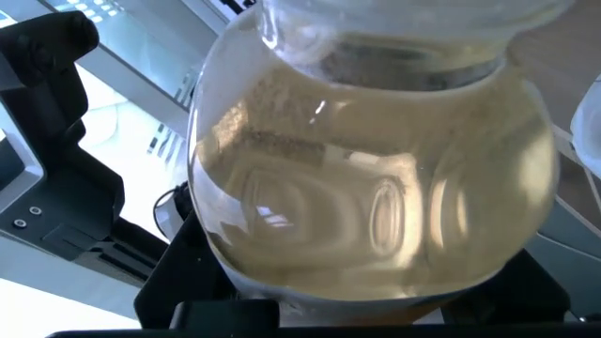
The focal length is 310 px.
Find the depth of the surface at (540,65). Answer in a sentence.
The distance from the camera to the surface at (540,65) is 0.617 metres.

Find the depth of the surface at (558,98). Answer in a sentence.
The distance from the camera to the surface at (558,98) is 0.549 metres.

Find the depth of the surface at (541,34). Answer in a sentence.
The distance from the camera to the surface at (541,34) is 0.661 metres.

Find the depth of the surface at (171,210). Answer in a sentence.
The distance from the camera to the surface at (171,210) is 0.503 metres.

